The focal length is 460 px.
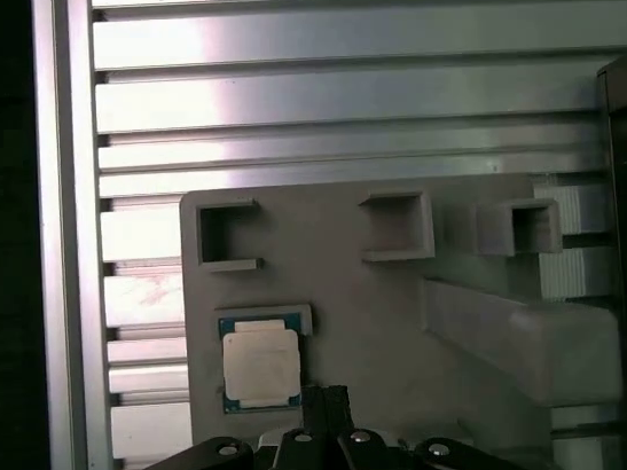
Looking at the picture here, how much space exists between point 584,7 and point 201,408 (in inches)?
13.71

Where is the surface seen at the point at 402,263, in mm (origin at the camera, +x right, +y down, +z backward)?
(54, 17, -278)

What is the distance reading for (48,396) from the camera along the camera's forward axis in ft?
0.884

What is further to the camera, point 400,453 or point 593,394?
point 593,394

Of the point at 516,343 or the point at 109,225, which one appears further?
the point at 109,225

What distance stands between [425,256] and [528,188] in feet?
0.320

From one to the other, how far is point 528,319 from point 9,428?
1.302 m

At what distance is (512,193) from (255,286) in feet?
0.555

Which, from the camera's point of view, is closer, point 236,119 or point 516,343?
point 516,343

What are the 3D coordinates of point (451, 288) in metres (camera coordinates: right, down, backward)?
(0.069, 0.027, -0.230)

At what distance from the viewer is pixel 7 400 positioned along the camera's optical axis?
107.0 centimetres

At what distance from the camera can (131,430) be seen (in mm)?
273

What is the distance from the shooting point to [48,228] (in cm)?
27.0

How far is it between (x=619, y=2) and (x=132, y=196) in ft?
1.098

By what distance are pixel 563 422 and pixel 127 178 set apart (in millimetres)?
312

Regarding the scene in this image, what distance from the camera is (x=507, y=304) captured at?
166 millimetres

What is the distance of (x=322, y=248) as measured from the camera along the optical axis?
0.276m

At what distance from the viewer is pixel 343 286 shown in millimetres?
276

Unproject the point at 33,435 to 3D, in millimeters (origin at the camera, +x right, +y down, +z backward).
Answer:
(-677, 485, -1071)

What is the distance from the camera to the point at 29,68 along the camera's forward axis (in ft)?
3.513

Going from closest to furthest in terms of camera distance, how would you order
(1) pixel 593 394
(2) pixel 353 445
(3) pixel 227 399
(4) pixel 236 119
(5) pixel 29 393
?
(2) pixel 353 445 → (1) pixel 593 394 → (3) pixel 227 399 → (4) pixel 236 119 → (5) pixel 29 393

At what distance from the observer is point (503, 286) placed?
0.283 m

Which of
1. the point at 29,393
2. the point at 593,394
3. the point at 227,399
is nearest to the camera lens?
the point at 593,394
